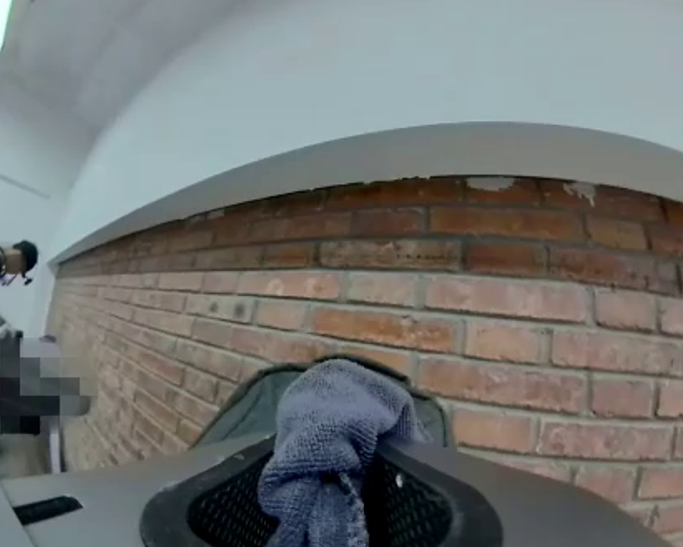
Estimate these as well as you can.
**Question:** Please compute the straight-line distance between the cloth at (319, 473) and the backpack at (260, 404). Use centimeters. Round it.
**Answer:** 26cm

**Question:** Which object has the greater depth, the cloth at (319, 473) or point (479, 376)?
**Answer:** Point (479, 376)

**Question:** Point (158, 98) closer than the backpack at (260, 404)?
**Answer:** No

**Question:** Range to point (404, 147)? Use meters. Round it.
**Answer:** 0.32m

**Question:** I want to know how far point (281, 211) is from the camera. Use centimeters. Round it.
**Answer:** 52cm

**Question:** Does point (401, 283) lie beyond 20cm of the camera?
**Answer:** Yes

